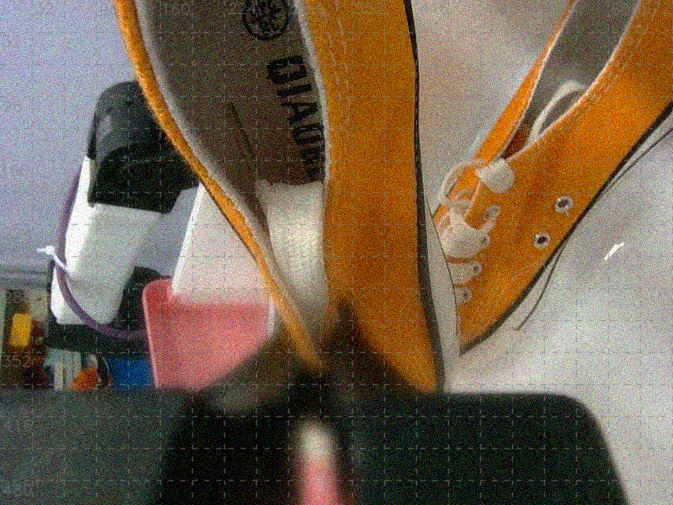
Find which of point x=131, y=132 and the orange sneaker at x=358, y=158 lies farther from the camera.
point x=131, y=132
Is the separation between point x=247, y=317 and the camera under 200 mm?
no
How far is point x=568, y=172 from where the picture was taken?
around 178 mm
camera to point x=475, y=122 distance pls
around 248 mm
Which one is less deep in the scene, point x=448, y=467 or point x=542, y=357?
point x=448, y=467
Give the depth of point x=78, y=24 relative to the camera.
around 525 mm
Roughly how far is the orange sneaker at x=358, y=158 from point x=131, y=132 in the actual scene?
around 220 mm
